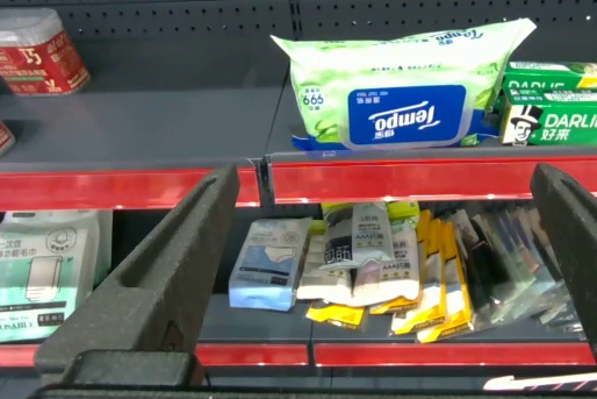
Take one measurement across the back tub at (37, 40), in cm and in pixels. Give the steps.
Physical size ≈ 10.0 cm
Endpoints: (37, 8), (37, 94)
Size in pixels = 94 − 8 = 86 px
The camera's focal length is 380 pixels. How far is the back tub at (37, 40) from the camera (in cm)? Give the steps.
Distance = focal length × physical size / size in pixels = 380 × 10.0 / 86 = 44.2 cm
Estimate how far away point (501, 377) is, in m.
0.746
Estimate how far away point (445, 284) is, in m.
0.695
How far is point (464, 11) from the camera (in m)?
0.561
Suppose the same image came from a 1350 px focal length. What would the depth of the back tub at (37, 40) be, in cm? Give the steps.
Distance = focal length × physical size / size in pixels = 1350 × 10.0 / 86 = 157.0 cm
